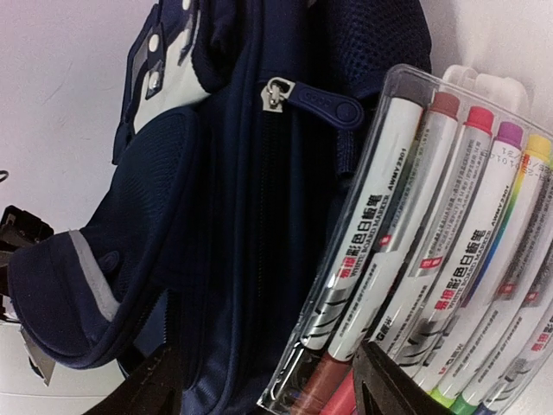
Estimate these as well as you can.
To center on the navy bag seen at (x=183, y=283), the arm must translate left.
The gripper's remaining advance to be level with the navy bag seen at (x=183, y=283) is 0.03 m.
